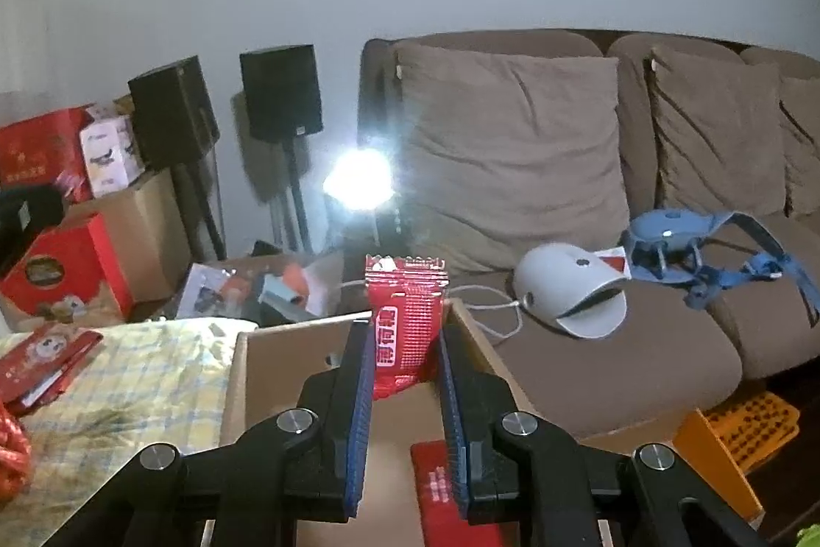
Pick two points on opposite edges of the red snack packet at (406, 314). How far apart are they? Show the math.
Actual size ~ 3.9 cm
Opposite edges: (406, 257), (406, 389)
Size in the image = 389 - 257 = 132 px
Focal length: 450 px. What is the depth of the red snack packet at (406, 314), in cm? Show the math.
Distance from the camera = focal length * actual size / size in the image = 450 * 3.9 / 132 = 13.3 cm
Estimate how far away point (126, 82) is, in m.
1.114
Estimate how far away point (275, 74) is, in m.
1.011
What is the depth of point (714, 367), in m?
0.619
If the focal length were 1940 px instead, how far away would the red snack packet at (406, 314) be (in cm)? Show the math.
Distance from the camera = focal length * actual size / size in the image = 1940 * 3.9 / 132 = 57.3 cm
